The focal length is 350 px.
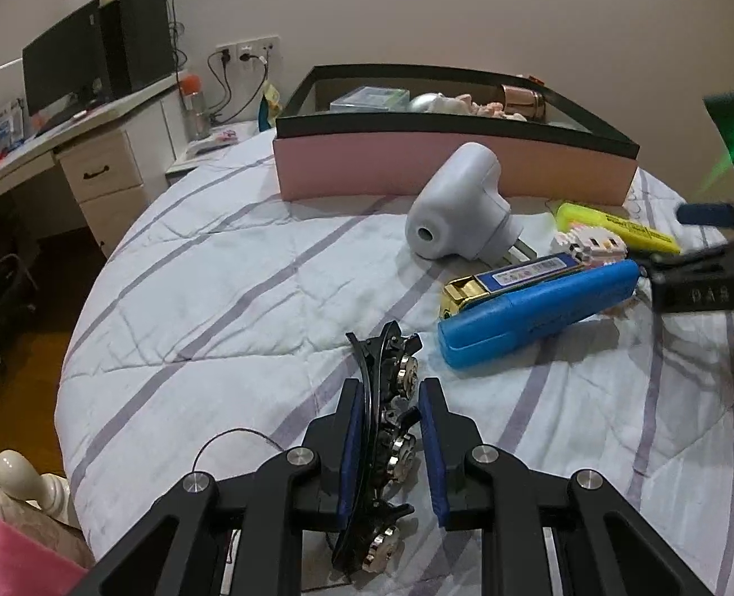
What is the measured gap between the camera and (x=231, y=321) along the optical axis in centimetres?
14.8

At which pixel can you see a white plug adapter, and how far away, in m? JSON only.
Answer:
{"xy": [461, 205], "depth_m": 0.152}

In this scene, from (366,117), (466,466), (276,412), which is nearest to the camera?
(466,466)

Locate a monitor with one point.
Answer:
(75, 70)

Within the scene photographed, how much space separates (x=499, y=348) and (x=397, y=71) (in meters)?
0.368

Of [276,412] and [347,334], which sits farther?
[347,334]

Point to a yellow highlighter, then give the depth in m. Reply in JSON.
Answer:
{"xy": [616, 222], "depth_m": 0.186}

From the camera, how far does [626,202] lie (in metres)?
0.233

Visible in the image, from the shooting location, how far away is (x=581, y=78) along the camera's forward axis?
1079 mm

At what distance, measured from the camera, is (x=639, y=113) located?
1.150 meters

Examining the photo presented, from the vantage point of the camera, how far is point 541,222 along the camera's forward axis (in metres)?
0.203

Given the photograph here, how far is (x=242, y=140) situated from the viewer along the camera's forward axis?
1.034 m

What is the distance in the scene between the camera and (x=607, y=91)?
110.2 cm

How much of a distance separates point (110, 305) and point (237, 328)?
89 mm

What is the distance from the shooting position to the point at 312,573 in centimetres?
7.8

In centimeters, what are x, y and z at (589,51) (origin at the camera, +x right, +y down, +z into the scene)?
(93.8, -107.8, 97.9)

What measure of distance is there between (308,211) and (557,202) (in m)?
0.180

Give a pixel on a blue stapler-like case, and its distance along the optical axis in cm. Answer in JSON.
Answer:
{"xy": [537, 312], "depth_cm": 12.3}

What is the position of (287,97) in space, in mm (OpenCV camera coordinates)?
(-316, -775, 1159)

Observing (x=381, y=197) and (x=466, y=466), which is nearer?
(x=466, y=466)

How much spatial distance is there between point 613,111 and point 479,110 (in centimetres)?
159.2
